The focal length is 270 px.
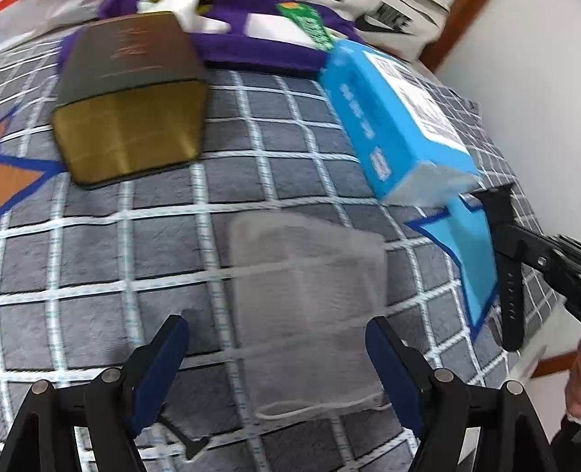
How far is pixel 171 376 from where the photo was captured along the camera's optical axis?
84 millimetres

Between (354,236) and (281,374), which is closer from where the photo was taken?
(281,374)

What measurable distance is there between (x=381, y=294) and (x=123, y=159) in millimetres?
167

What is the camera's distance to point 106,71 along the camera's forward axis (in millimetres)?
89

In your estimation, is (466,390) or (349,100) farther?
(349,100)

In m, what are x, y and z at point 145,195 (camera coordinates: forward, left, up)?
(0.135, 0.079, 0.023)

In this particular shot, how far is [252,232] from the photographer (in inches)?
5.81

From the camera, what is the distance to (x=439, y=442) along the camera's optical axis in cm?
4.4

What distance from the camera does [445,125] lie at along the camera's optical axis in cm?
18.8

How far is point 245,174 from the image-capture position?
16.4 centimetres

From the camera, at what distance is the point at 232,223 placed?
146mm

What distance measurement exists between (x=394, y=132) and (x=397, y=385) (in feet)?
0.498

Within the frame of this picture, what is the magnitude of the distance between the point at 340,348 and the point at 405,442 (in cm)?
7.7

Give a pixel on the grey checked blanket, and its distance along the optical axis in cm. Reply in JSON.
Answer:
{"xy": [148, 250], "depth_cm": 12.2}

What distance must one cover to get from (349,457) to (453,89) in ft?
2.670

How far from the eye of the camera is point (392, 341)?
91 millimetres

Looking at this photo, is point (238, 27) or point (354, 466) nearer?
point (354, 466)

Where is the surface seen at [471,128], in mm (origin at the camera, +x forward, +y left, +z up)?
(392, -331, 198)

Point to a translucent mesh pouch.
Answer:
(308,304)
